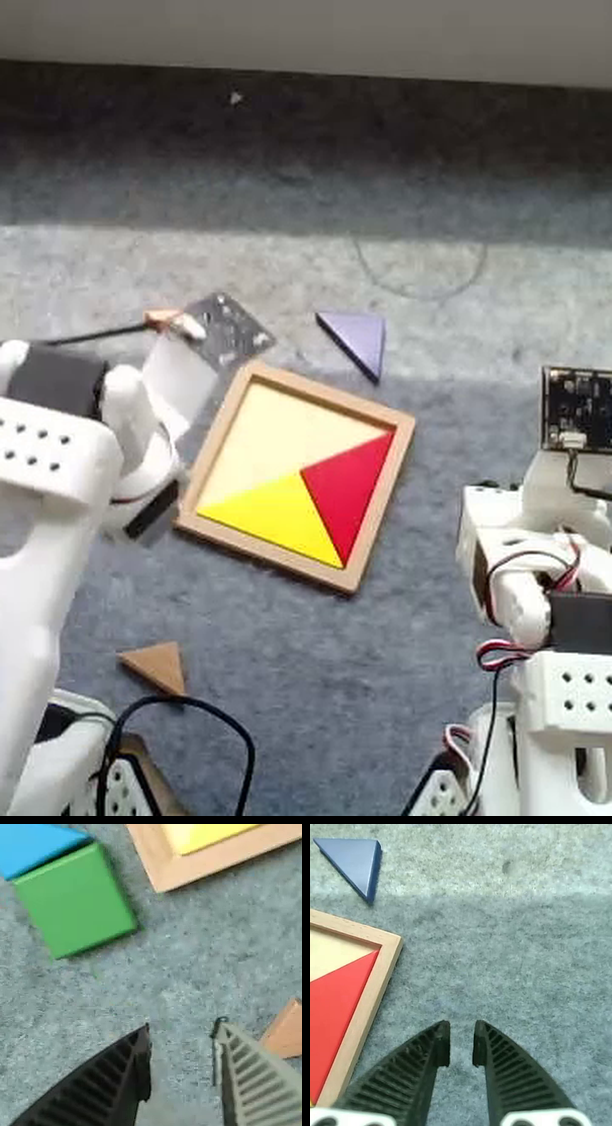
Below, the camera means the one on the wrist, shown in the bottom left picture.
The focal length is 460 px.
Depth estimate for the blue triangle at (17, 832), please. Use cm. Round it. 16 cm.
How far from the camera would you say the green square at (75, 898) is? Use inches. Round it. 7 in.
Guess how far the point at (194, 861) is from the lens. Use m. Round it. 0.16 m.
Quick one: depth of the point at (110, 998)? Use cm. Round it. 19 cm.
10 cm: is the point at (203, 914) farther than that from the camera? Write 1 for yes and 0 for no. 1
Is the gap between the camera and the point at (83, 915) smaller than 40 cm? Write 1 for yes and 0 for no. 1
